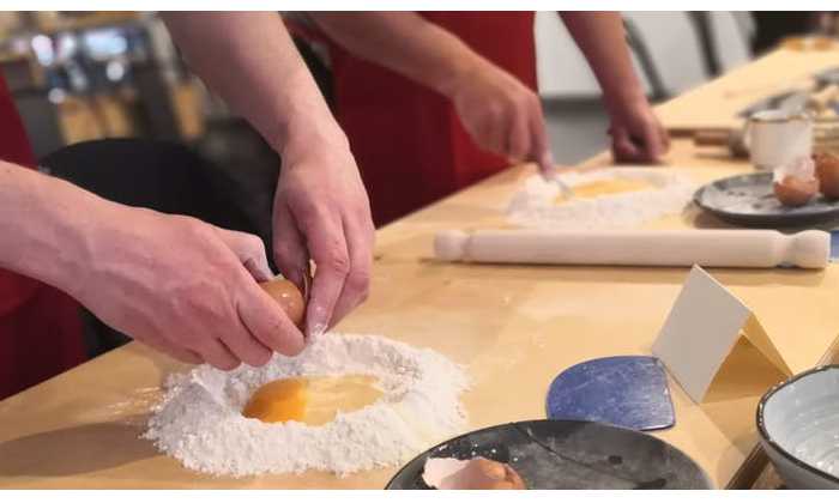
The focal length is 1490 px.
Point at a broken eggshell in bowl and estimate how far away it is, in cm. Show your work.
Location: (470, 474)
Edge pixels: (423, 471), (523, 480)
Size in the image = sqrt((523 - 423)^2 + (480 - 471)^2) = 100 px
Real size: about 6.6 cm
Distance from the camera = focal length * real size / size in the image = 1490 * 6.6 / 100 = 98.3 cm
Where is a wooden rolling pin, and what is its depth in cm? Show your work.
Location: (639, 247)
Edge pixels: (434, 247), (830, 250)
Size in the image = sqrt((830 - 434)^2 + (250 - 247)^2) = 396 px
Real size: about 37.6 cm
Distance from the camera = focal length * real size / size in the image = 1490 * 37.6 / 396 = 141.5 cm
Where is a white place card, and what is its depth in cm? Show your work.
Location: (708, 334)
Edge pixels: (671, 374), (740, 301)
Size in the image = sqrt((740 - 671)^2 + (374 - 301)^2) = 100 px
Real size: about 7.8 cm
Distance from the camera = focal length * real size / size in the image = 1490 * 7.8 / 100 = 116.2 cm
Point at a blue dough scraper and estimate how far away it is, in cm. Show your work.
Location: (614, 393)
Edge pixels: (548, 391), (669, 395)
Size in the image = sqrt((669 - 548)^2 + (395 - 391)^2) = 121 px
Real size: about 9.2 cm
Distance from the camera = focal length * real size / size in the image = 1490 * 9.2 / 121 = 113.3 cm
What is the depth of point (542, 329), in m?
1.284
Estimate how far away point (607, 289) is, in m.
1.377
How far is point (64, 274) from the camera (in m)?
1.060
